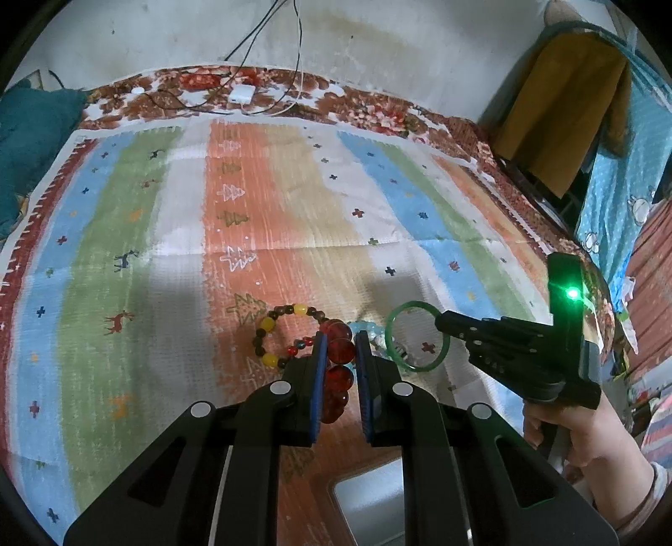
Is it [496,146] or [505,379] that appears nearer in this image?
[505,379]

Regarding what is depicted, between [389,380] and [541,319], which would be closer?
[389,380]

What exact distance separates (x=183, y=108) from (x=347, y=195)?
0.525 metres

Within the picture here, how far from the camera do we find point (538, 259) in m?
0.599

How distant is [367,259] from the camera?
13.78 inches

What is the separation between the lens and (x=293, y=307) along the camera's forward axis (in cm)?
26.4

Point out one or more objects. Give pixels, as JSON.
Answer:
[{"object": "bangle", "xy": [407, 366]}, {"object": "red bead bracelet", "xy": [339, 349]}]

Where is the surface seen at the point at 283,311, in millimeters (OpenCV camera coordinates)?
(-59, 35, 260)

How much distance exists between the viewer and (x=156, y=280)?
0.743 ft

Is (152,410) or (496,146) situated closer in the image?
(152,410)

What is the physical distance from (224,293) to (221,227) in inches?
3.91

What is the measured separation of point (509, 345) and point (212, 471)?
21.7cm

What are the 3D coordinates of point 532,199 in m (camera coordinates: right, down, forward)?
(0.878, -0.357, 0.901)

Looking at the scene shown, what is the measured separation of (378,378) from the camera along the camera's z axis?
0.082 m

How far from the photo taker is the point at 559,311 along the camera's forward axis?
0.416 feet

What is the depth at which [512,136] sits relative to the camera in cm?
89.4

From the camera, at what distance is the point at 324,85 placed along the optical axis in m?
0.713

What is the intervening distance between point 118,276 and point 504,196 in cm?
115.9
